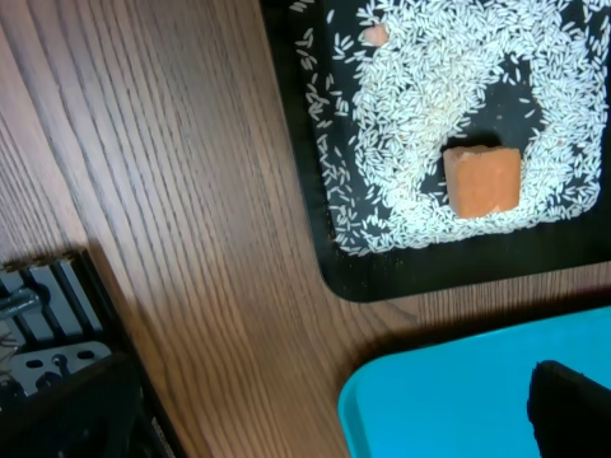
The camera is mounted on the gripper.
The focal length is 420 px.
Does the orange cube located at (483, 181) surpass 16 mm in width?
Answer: Yes.
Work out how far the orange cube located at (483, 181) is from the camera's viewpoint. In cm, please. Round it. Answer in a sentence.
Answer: From the lens, the orange cube located at (483, 181) is about 22 cm away.
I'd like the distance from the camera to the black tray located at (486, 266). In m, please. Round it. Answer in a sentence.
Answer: Seen from the camera, the black tray located at (486, 266) lies at a depth of 0.26 m.
